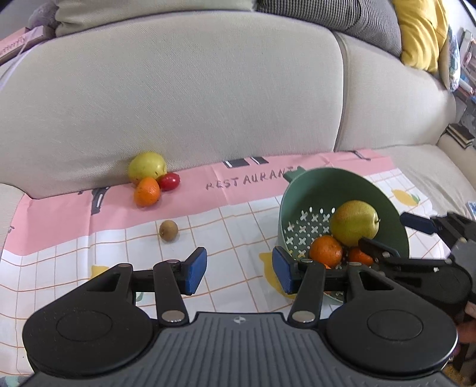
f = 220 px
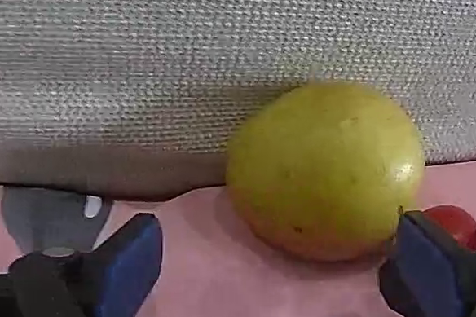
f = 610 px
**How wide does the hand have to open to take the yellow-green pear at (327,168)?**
roughly 2.7 inches

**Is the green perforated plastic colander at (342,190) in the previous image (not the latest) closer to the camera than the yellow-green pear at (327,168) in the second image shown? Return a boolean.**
false

